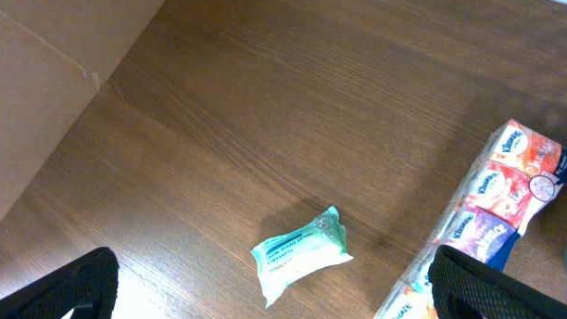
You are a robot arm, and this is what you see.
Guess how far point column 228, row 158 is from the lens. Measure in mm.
439

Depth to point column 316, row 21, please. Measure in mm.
476

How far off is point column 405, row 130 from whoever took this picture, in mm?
400

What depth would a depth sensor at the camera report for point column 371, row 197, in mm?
385

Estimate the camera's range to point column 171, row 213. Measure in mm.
432

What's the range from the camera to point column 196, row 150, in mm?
453

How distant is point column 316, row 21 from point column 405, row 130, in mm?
225

